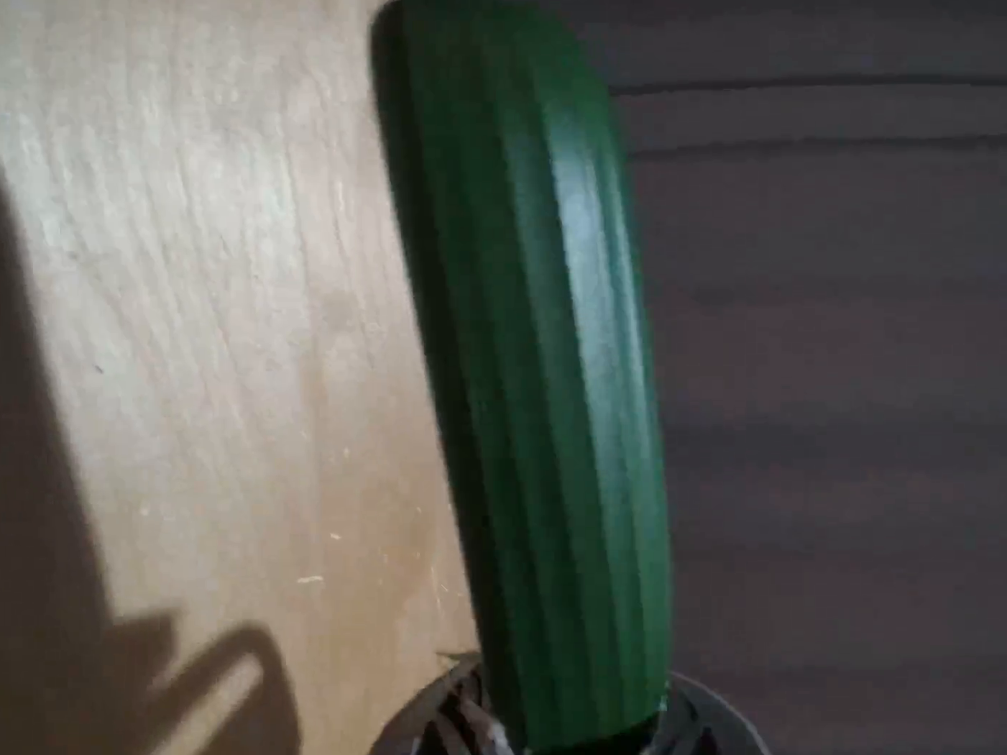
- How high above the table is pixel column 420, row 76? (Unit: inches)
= 3.1
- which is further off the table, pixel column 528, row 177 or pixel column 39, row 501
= pixel column 528, row 177
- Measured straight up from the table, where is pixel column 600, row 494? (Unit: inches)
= 3.7
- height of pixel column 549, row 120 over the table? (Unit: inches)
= 3.6
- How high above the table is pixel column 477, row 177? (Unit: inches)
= 3.3
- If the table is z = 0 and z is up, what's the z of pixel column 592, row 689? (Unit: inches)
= 3.6
